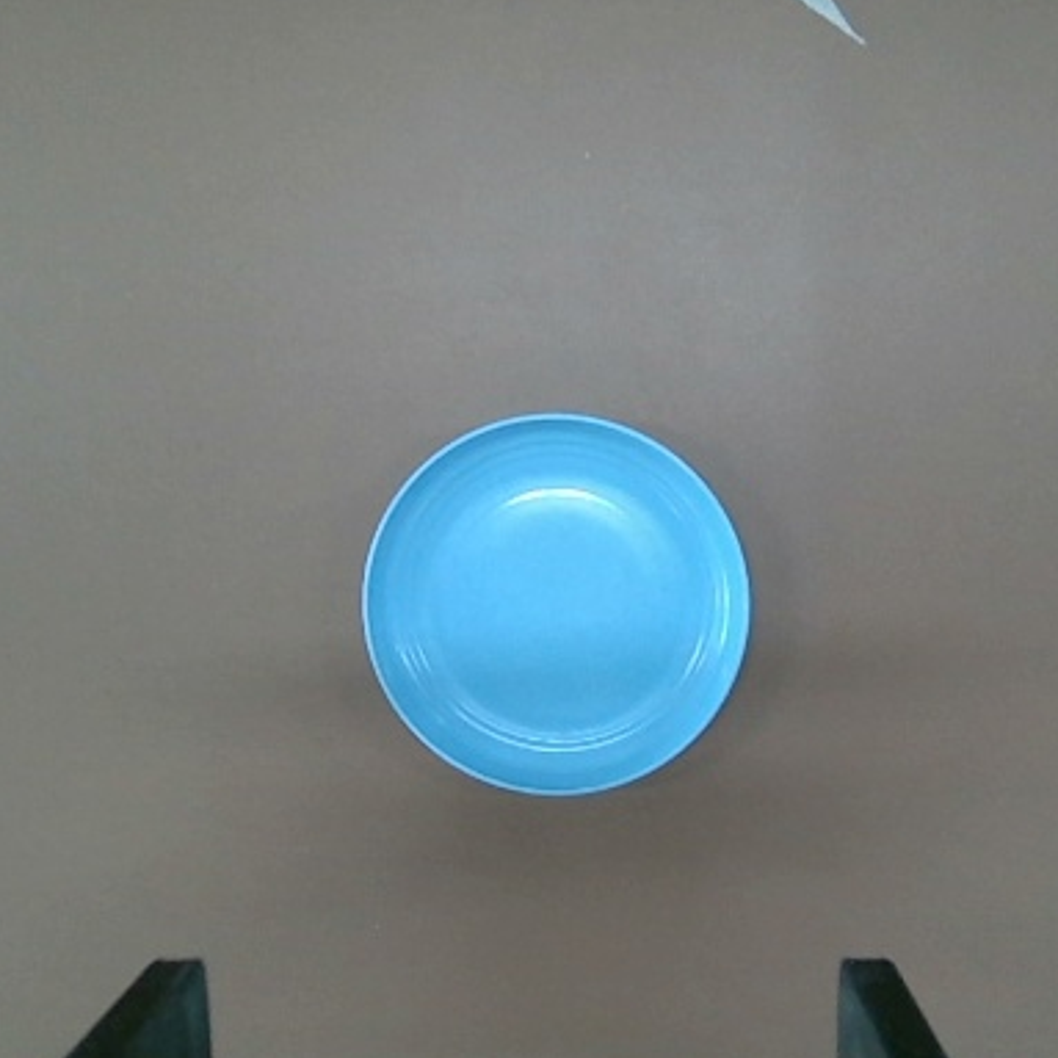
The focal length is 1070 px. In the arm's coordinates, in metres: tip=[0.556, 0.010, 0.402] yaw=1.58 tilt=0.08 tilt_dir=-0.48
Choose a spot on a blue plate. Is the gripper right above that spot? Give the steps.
Blue plate: at (559, 592)
Going straight down, the gripper lands at: (604, 573)
Offset right in the image ≈ -0.024 m
Offset up in the image ≈ -0.009 m
Image right, in the arm's axes = (cos(yaw), sin(yaw)) = (cos(1.58), sin(1.58)) = (-0.009, 1.000)
Image up, in the arm's axes = (-sin(yaw), cos(yaw)) = (-1.000, -0.009)
Move = offset right * image right + offset up * image up = -0.024 * (-0.009, 1.000) + (-0.009) * (-1.000, -0.009) = (0.009, -0.024) m
New position = tip + move = (0.556, 0.010) + (0.009, -0.024) = (0.565, -0.014) m
Length of the move = sqrt(0.009^2 + (-0.024)^2) = 0.026 m
Lined up (within 0.02 m)? 0.026 >= 0.02, so no
